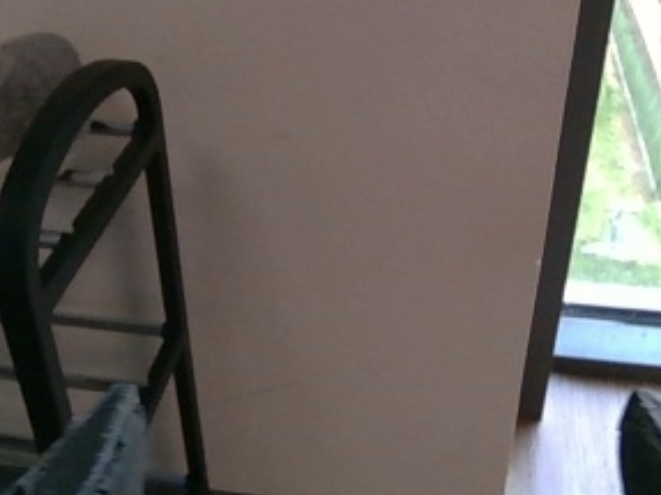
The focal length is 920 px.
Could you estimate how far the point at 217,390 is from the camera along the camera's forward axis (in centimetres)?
71.3

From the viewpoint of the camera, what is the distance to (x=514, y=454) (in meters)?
1.006

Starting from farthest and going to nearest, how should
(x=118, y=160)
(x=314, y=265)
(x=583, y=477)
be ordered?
(x=583, y=477) > (x=314, y=265) > (x=118, y=160)

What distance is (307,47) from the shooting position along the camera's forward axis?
0.546m

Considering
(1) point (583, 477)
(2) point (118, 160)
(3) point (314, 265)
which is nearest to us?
(2) point (118, 160)

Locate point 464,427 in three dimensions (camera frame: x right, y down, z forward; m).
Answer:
(0.103, 0.139, 0.721)

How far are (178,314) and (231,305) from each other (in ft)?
0.164

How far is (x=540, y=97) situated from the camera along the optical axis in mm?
551

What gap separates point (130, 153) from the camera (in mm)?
507

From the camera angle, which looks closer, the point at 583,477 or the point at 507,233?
the point at 507,233

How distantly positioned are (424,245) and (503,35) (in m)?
0.153

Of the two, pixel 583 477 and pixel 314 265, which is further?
pixel 583 477

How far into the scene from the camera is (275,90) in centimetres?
56.2

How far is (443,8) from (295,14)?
0.282 ft

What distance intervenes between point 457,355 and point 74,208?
0.300 m

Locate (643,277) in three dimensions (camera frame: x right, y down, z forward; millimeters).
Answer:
(374, 35, 1109)

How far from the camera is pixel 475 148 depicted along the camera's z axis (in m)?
0.574

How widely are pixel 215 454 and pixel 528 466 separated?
38.7cm

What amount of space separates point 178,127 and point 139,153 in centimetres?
7.1

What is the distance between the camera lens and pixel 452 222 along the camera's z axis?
1.988 ft

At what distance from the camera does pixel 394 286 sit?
63.9 cm

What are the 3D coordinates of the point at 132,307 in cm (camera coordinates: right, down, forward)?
(-14.2, 4.3, 65.6)
